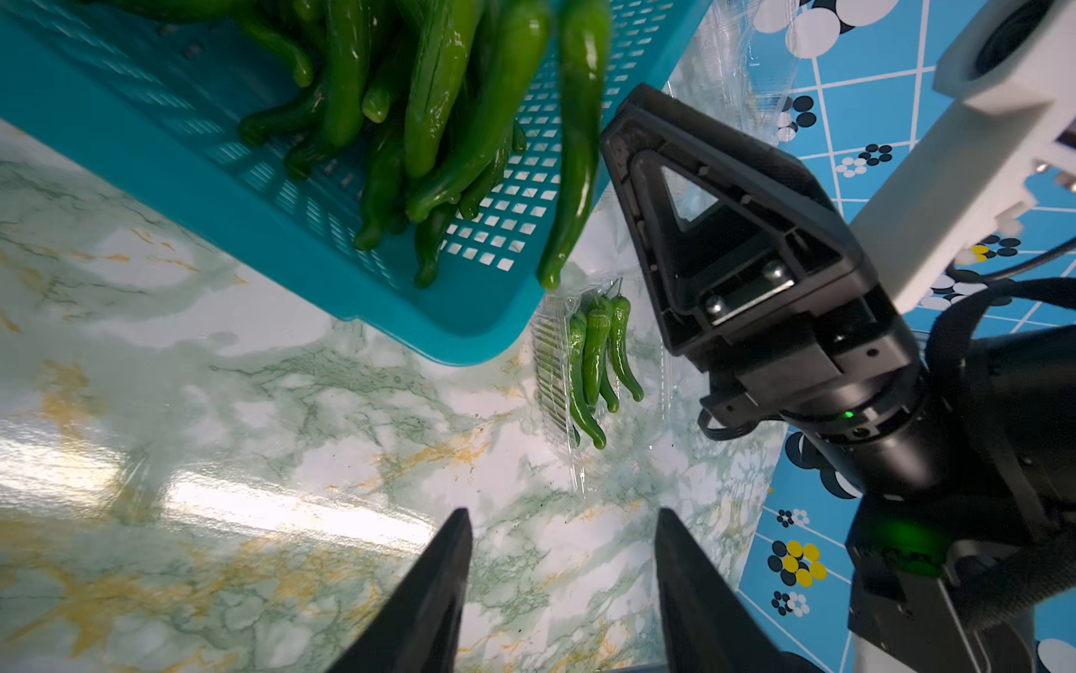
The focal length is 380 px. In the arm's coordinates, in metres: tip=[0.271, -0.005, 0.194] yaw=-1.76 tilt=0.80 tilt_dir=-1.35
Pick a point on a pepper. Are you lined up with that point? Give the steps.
Pepper: at (577, 180)
Spot straight below the gripper: (341, 365)
Error right in the image ≈ 0.051 m
Error up in the image ≈ 0.089 m
Image right, in the arm's axes = (cos(yaw), sin(yaw)) = (cos(-1.76), sin(-1.76)) = (-0.188, -0.982)
Image up, in the arm's axes = (-sin(yaw), cos(yaw)) = (0.982, -0.188)
Move = error right * image right + error up * image up = 0.051 * (-0.188, -0.982) + 0.089 * (0.982, -0.188) = (0.078, -0.067) m
Target = tip + move = (0.271, -0.005) + (0.078, -0.067) = (0.349, -0.072) m
Distance to move = sqrt(0.078^2 + (-0.067)^2) = 0.103 m
Lined up (within 0.02 m)? 0.103 >= 0.02, so no
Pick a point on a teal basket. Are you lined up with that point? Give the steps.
Teal basket: at (166, 155)
Spot straight below the gripper: (341, 365)
Error right in the image ≈ -0.061 m
Error up in the image ≈ 0.088 m
Image right, in the arm's axes = (cos(yaw), sin(yaw)) = (cos(-1.76), sin(-1.76)) = (-0.188, -0.982)
Image up, in the arm's axes = (-sin(yaw), cos(yaw)) = (0.982, -0.188)
Move = error right * image right + error up * image up = -0.061 * (-0.188, -0.982) + 0.088 * (0.982, -0.188) = (0.098, 0.043) m
Target = tip + move = (0.271, -0.005) + (0.098, 0.043) = (0.369, 0.038) m
Distance to move = sqrt(0.098^2 + 0.043^2) = 0.107 m
Lined up (within 0.02 m)? 0.107 >= 0.02, so no
